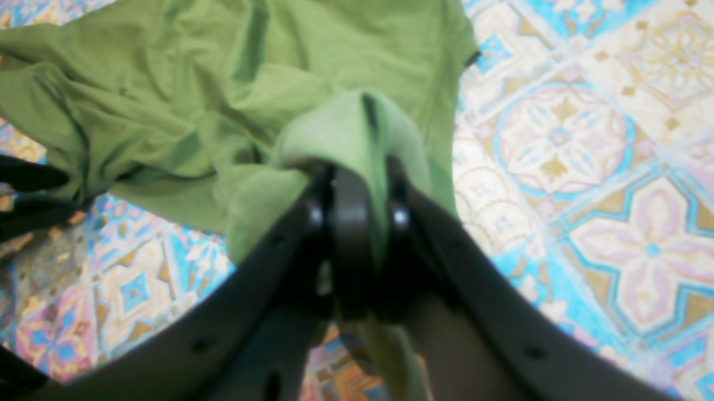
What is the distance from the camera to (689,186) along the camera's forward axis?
0.230 m

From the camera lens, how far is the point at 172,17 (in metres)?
0.390

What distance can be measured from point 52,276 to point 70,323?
60mm

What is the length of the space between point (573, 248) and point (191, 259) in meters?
0.295

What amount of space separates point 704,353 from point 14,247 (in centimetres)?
59.2

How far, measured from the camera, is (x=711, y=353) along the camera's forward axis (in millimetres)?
201

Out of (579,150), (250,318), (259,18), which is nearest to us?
(250,318)

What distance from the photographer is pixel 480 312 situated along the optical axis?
2.51 inches

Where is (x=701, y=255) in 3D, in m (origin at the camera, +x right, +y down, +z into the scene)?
(0.194, 0.031, 0.217)

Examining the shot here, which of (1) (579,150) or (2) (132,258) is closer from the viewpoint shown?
(1) (579,150)

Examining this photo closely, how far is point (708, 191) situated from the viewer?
0.740ft

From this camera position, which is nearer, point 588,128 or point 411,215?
point 411,215

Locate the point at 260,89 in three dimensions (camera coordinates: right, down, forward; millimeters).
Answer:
(-77, -89, 320)

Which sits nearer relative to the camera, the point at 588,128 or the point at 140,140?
the point at 588,128

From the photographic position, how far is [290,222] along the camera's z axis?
91mm

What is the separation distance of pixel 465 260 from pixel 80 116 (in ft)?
1.376

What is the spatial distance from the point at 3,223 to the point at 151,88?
17.0cm

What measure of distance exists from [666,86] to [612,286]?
13.7 cm

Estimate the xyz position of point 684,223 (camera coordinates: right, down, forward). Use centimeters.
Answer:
(19.1, 1.3, 22.5)

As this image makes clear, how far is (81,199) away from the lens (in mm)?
397

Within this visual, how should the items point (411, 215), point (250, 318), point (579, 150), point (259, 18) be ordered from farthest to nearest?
point (259, 18) → point (579, 150) → point (411, 215) → point (250, 318)

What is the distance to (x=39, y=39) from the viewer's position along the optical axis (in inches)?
16.47

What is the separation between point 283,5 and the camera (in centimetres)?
34.4
